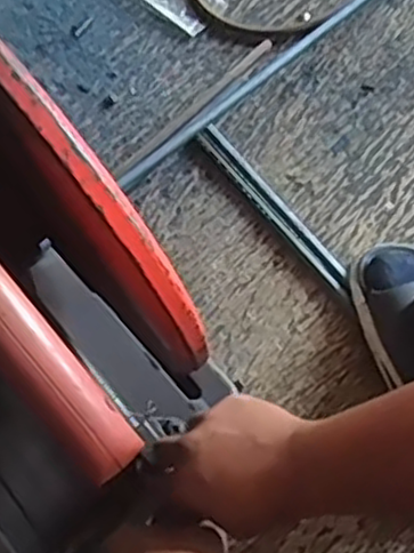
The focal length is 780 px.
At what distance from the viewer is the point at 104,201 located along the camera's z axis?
0.416 metres

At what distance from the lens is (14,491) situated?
2.143ft

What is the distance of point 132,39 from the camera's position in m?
0.897

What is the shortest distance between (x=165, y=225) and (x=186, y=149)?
0.297ft

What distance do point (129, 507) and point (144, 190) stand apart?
1.084ft

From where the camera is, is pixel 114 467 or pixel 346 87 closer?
pixel 114 467

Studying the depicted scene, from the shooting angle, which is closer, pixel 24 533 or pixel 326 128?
pixel 24 533

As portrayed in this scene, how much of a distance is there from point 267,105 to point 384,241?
200 millimetres

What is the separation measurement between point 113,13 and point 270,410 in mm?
578

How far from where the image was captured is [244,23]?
0.898m

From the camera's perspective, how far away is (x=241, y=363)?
2.487 ft

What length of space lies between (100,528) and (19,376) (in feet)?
1.001

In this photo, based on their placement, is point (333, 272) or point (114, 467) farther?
point (333, 272)

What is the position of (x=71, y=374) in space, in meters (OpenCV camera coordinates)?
(-0.067, 0.048, 0.383)

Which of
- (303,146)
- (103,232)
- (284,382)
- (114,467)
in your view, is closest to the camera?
(114,467)

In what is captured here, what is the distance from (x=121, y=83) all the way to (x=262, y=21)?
182 mm

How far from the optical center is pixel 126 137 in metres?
0.851

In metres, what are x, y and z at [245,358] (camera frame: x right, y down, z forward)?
(0.037, 0.078, 0.760)

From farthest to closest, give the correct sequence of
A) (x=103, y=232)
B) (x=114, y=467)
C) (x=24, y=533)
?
1. (x=24, y=533)
2. (x=103, y=232)
3. (x=114, y=467)

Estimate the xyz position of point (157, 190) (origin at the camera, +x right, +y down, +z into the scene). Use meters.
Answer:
(-0.052, -0.092, 0.822)

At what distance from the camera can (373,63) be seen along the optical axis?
0.876 m

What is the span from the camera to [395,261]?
2.431 ft

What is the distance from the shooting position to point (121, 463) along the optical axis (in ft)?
1.278
